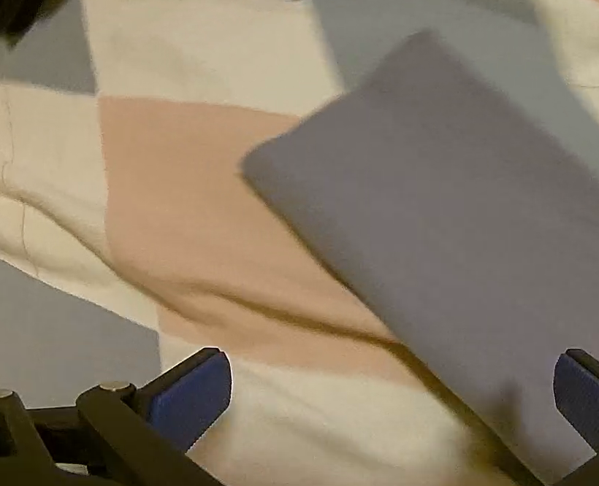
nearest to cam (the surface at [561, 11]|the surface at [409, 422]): the surface at [409, 422]
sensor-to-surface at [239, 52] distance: 24.5 cm
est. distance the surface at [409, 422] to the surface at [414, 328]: 3.4 cm
